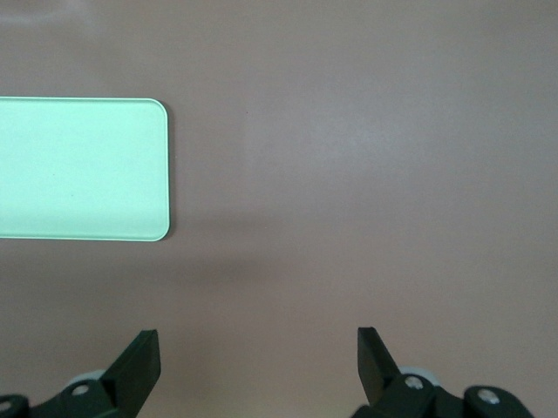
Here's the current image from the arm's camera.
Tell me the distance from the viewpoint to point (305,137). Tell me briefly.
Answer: The z-distance from the camera to point (305,137) is 620 millimetres.
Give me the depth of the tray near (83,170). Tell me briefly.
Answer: From the lens, the tray near (83,170) is about 633 millimetres away.
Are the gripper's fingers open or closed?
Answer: Open, spread apart
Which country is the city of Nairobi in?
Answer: Nairobi is in Kenya.
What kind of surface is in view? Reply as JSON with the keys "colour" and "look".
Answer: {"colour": "greyish brown", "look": "plain and smooth, with a soft sheen"}
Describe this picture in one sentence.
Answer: A mint-green rectangular item with rounded corners lies at the left on a plain greyish-brown surface, with two black gripper fingers showing at the bottom.
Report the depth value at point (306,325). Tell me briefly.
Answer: Point (306,325) is at a depth of 662 millimetres.
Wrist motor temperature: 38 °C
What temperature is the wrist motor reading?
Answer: The wrist motor is reading 38 °C.
